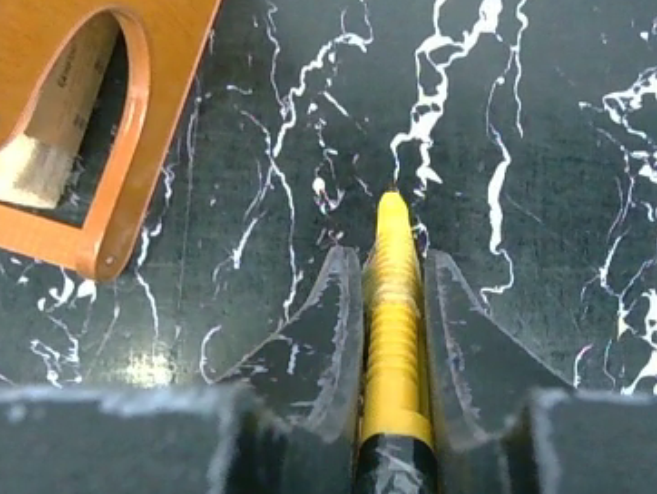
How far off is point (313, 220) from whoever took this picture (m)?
Approximately 0.376 m
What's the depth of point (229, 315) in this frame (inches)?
Approximately 14.9 in
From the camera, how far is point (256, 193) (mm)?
Approximately 380 mm
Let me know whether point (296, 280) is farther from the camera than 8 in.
Yes
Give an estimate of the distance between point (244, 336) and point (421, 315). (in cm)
Approximately 25.8 cm
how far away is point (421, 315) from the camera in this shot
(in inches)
Approximately 5.0 in
